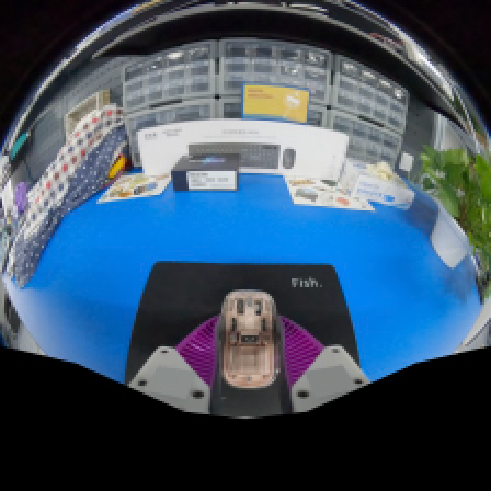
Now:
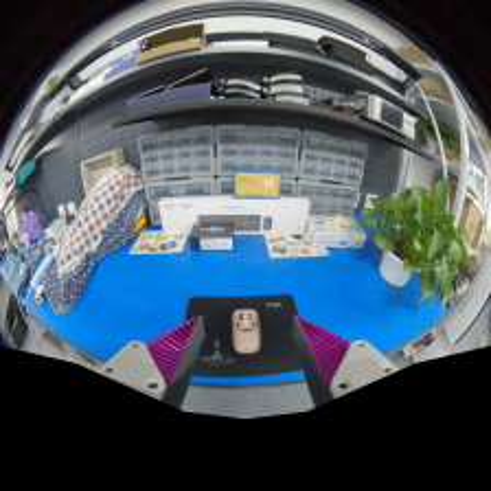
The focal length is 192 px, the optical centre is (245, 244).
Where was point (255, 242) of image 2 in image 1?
[270, 183]
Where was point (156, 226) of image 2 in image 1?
[138, 169]
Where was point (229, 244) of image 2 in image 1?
[230, 180]
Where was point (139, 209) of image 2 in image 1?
[116, 147]
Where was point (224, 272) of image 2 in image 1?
[219, 222]
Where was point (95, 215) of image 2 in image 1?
[62, 161]
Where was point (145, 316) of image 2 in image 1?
[90, 293]
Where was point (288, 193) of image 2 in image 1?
[317, 124]
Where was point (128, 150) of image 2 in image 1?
[115, 90]
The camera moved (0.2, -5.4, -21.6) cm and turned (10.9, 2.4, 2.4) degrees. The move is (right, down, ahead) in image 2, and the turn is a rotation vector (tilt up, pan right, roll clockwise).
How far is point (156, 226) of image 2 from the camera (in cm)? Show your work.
Match in image 1: (138, 169)
Lens distortion: too large to triangulate
Depth by eye ≈ 75.2 cm
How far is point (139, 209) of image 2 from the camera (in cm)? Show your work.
Match in image 1: (116, 147)
Lens distortion: too large to triangulate
Depth by eye ≈ 66.6 cm
